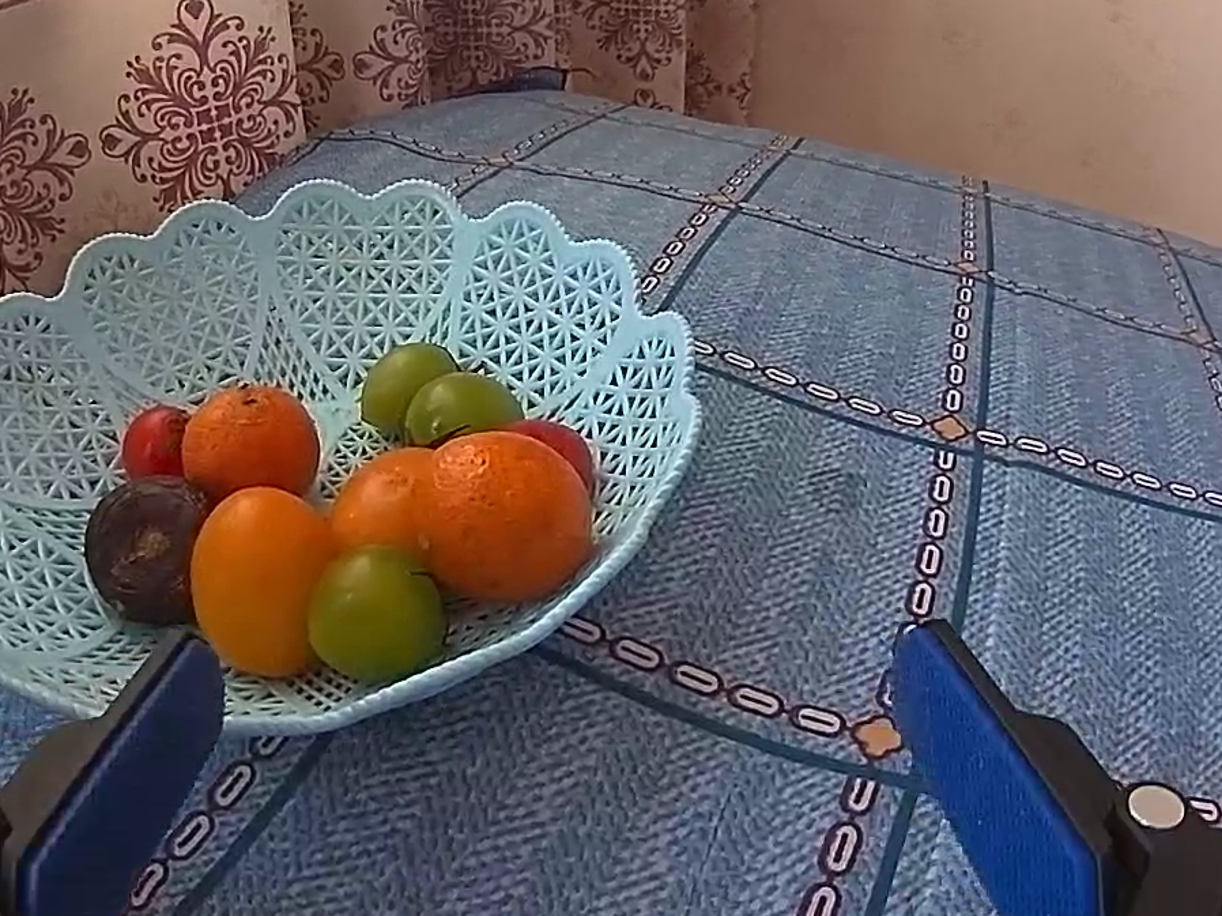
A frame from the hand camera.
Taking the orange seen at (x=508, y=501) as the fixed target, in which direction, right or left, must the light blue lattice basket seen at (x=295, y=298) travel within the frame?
right
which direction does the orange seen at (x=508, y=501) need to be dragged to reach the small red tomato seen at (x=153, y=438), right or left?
left
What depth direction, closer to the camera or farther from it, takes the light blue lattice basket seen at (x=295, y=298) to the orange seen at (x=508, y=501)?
closer
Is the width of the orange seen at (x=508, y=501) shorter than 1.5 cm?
No
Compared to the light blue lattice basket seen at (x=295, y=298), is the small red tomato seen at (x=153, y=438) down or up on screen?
down
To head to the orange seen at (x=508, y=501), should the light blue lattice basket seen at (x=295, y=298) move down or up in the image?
down
